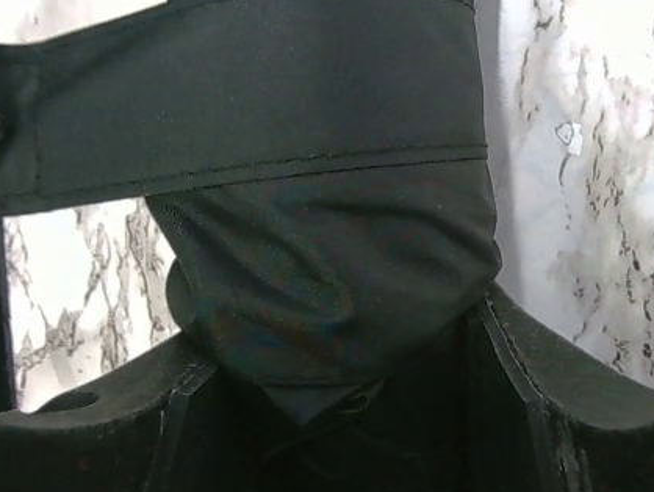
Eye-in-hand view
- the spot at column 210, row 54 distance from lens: 9.8 centimeters
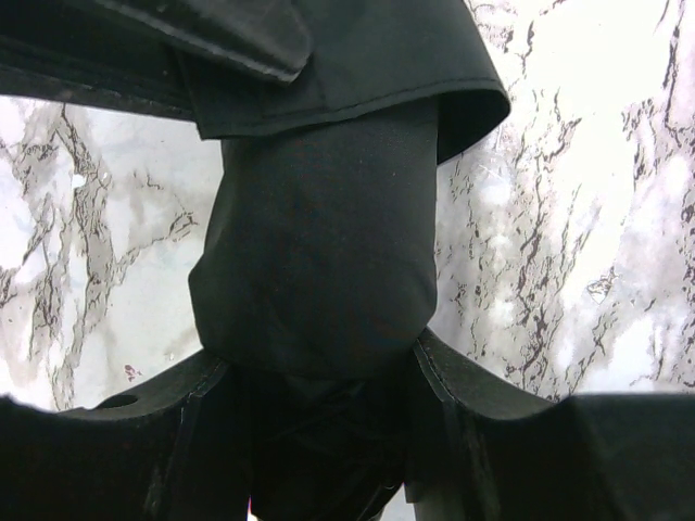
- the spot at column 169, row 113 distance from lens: 8.2 centimeters
